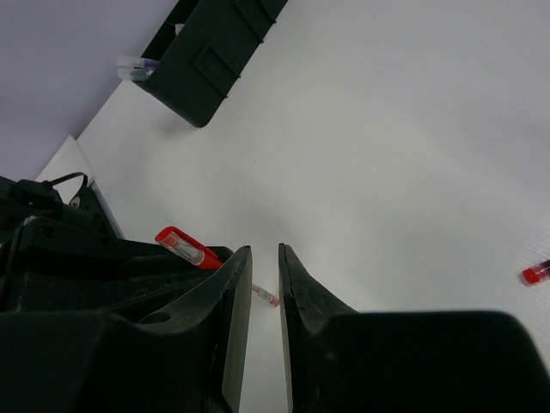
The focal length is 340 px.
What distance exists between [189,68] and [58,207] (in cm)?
23.8

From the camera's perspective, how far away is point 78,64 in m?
0.617

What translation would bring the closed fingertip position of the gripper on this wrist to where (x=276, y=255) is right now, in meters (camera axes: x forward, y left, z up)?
(0.174, -0.005, -0.024)

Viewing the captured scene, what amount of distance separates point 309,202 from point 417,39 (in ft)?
0.639

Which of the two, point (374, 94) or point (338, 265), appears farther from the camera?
point (374, 94)

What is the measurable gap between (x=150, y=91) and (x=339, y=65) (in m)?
0.218

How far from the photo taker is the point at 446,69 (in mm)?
305

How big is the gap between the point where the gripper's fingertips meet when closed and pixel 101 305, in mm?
106

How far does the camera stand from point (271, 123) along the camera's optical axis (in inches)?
15.53

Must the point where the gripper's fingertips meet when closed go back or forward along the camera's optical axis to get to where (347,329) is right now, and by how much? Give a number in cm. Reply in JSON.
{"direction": "back", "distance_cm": 11.6}

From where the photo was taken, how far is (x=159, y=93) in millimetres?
397

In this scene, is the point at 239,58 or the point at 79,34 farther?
the point at 79,34

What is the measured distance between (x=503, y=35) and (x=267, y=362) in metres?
0.345

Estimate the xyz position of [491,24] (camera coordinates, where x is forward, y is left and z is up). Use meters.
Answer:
(0.299, -0.191, 0.164)

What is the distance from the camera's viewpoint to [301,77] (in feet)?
1.307

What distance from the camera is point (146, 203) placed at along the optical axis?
18.09 inches

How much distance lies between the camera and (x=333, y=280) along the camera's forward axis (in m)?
0.284

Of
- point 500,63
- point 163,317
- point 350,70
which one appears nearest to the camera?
point 163,317

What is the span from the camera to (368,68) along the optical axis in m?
0.351

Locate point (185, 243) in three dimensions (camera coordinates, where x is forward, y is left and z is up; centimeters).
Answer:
(20.0, 5.4, -2.1)

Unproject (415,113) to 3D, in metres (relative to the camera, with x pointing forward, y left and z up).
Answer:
(0.304, -0.125, 0.086)

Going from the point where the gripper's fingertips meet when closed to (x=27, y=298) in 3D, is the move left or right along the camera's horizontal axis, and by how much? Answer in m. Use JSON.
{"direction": "left", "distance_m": 0.119}

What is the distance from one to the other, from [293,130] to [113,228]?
0.292 m

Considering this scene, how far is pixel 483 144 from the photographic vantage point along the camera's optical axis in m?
0.264

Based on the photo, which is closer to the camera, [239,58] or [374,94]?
[374,94]

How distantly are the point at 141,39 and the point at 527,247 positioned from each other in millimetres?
708

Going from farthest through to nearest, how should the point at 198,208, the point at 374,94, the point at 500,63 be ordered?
1. the point at 198,208
2. the point at 374,94
3. the point at 500,63
